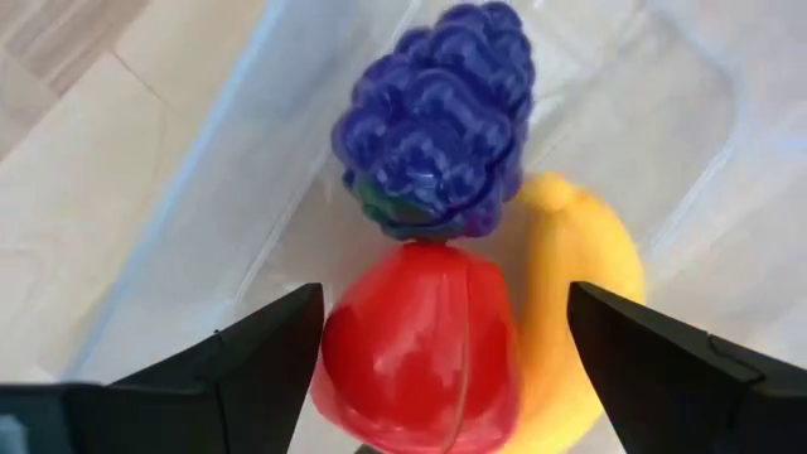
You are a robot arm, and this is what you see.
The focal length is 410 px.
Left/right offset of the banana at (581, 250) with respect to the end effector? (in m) 0.038 meters to the right
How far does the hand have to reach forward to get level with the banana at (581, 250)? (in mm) about 9 millimeters
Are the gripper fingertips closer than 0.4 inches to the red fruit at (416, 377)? no
